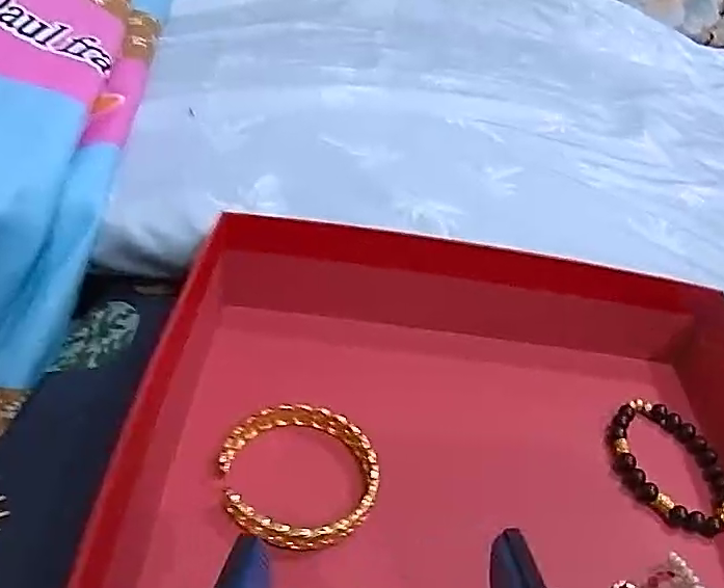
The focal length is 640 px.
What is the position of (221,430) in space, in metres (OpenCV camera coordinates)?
(-0.052, 0.050, 0.230)

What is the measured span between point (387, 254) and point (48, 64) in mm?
234

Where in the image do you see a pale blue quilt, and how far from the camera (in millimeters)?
(531, 121), 478 millimeters

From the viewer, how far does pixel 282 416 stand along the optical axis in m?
0.236

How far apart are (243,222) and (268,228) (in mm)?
11

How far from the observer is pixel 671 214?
0.385m

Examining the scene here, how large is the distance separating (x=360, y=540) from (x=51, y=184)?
205 millimetres

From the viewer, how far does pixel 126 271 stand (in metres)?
0.289

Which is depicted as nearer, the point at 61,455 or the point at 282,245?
the point at 61,455

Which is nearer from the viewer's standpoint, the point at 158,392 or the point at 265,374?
the point at 158,392

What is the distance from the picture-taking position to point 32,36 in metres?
0.337

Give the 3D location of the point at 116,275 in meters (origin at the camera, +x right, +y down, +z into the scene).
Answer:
(-0.126, -0.012, 0.315)

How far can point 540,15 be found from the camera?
877mm

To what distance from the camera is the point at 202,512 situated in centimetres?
20.0

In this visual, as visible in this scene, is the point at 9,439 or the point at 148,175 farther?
the point at 148,175

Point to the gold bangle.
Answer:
(302, 480)

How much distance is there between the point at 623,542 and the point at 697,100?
711mm

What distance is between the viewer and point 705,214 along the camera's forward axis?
400 millimetres

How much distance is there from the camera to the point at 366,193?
327 millimetres

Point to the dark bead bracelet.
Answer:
(673, 465)
